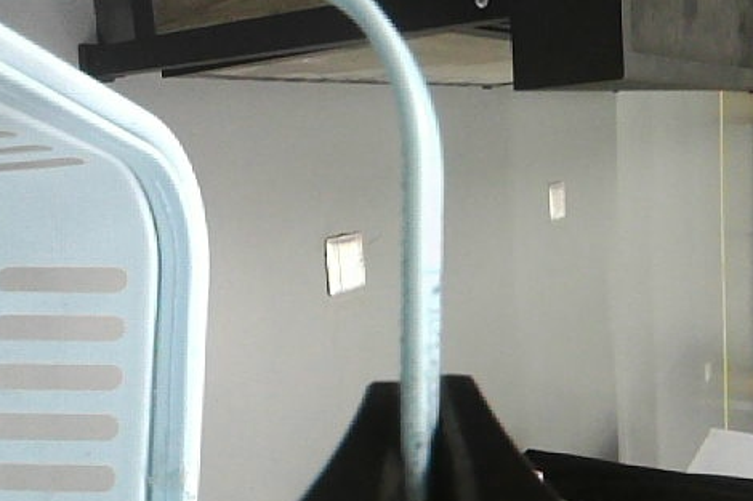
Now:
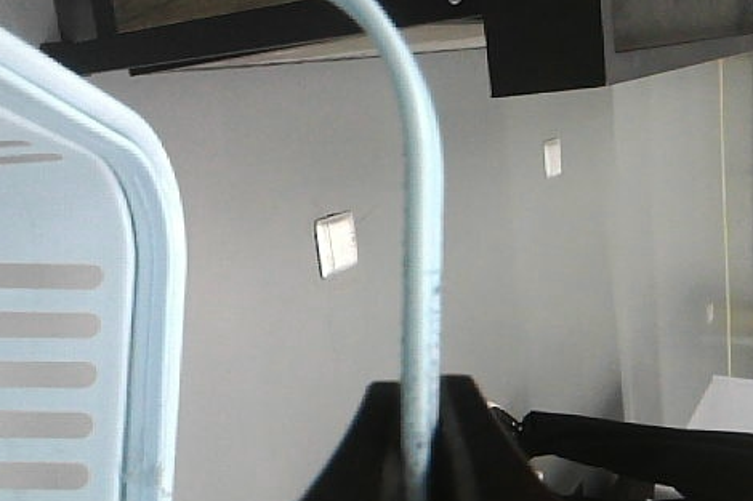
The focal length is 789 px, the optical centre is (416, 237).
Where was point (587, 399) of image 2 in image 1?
[584, 449]
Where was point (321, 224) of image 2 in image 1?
[331, 243]
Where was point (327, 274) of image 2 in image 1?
[335, 292]
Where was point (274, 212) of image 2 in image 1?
[287, 226]
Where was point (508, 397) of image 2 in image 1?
hidden
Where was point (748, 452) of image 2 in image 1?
[746, 496]
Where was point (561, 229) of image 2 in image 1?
[563, 272]
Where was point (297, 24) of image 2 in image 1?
[329, 26]
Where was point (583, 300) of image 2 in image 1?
[583, 345]
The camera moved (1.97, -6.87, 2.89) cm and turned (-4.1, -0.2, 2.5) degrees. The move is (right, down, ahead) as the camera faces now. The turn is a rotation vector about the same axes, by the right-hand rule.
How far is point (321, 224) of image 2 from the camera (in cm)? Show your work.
In image 1: (331, 243)
Lens distortion: small
Without the rotation = (331, 243) rotated by (4.1, 0.2, -2.5) degrees = (333, 190)
Parallax in y = 190 − 224 = -34 px
Pixels from centre = 190 − 237 = -47 px
Depth = (focal length × move down − pixels from centre × move ahead) / parallax = (789 × (-6.87) − (-47) × 2.89) / (-34) = (-5420.43 − (-135.83)) / (-34) = -5284.6 / (-34) = 155.4 cm
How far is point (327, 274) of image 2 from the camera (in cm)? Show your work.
In image 1: (335, 292)
Lens distortion: small
Without the rotation = (335, 292) rotated by (4.1, 0.2, -2.5) degrees = (339, 239)
Parallax in y = 239 − 274 = -35 px
Pixels from centre = 239 − 237 = 2 px
Depth = (focal length × move down − pixels from centre × move ahead) / parallax = (789 × (-6.87) − 2 × 2.89) / (-35) = (-5420.43 − 5.78) / (-35) = -5426.21 / (-35) = 155.0 cm
